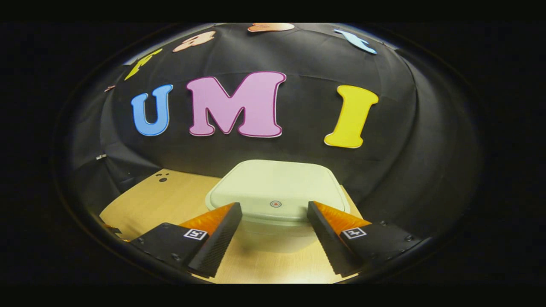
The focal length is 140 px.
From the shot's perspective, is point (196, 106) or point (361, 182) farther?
point (361, 182)

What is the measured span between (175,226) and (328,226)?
12.7 centimetres

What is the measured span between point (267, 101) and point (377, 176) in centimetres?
70.2

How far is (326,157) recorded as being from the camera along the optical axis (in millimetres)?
528

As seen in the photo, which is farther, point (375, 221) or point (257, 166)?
point (375, 221)

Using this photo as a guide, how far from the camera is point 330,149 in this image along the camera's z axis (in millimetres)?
503

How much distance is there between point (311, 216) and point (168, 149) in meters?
0.763

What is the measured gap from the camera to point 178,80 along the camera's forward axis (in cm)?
35.6

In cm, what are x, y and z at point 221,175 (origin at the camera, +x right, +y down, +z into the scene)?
(-27.5, 11.3, 67.8)

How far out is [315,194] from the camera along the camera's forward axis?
8.16 inches

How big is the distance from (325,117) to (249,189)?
38.2cm

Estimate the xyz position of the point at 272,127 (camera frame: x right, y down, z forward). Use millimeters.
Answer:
(-1, -120, 467)

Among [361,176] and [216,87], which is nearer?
[216,87]

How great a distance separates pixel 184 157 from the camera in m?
0.605

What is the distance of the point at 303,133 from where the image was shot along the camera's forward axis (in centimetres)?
47.4

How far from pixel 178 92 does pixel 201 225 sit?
567mm

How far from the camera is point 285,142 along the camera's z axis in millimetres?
502

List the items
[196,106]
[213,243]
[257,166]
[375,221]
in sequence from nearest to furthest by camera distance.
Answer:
[213,243]
[257,166]
[196,106]
[375,221]

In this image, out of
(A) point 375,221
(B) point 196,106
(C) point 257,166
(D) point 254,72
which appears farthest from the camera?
(A) point 375,221

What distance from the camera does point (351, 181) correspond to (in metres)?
0.607

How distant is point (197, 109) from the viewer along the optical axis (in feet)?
1.409

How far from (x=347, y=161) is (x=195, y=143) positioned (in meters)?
0.692

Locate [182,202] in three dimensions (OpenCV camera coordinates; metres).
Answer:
(-0.432, 0.244, 0.500)
